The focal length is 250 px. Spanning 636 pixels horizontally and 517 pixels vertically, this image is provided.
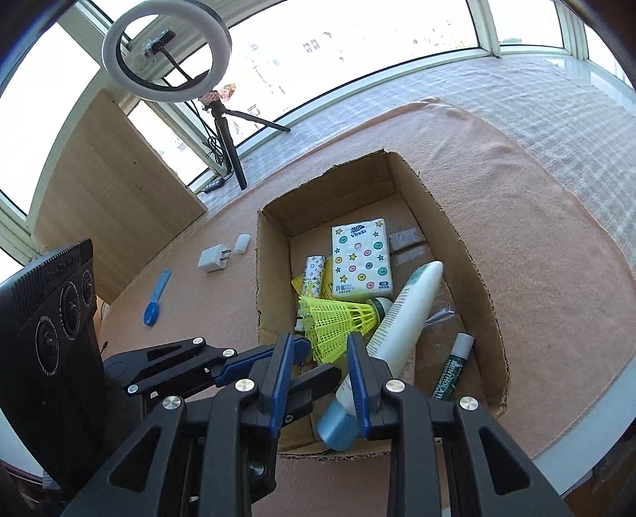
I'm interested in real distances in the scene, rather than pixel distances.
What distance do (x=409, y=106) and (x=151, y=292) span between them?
66.7cm

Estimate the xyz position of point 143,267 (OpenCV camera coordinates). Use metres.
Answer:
(-0.493, -0.023, 0.561)

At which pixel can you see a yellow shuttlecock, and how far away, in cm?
[338, 318], 18.3 cm

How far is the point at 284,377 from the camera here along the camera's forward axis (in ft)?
0.29

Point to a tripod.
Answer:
[167,56]

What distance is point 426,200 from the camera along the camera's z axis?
19.4 cm

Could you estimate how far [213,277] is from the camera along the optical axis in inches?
14.56

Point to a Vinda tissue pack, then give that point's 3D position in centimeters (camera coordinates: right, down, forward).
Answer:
(362, 259), at (3.9, -1.5, 21.9)

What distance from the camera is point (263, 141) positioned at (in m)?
0.53

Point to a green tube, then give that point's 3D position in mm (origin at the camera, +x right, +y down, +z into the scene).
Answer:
(453, 368), at (100, 69, 154)

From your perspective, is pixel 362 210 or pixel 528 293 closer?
pixel 528 293

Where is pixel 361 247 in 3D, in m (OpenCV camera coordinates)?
(0.039, -0.027, 0.223)

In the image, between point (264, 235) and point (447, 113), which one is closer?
point (264, 235)

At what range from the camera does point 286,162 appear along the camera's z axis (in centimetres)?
43.7

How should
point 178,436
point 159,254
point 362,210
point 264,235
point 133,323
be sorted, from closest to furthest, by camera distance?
1. point 178,436
2. point 264,235
3. point 362,210
4. point 133,323
5. point 159,254

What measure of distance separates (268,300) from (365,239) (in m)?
0.11

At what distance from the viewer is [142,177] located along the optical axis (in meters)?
0.40

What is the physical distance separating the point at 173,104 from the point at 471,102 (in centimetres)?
61.4

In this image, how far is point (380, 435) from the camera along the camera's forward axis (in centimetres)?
6.6

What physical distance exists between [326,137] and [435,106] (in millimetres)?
219

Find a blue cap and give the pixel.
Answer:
(338, 425)

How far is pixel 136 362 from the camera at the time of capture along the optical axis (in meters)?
0.11

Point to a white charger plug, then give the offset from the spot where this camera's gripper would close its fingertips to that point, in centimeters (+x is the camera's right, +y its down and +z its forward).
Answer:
(213,259), offset (-16.4, -6.2, 22.3)
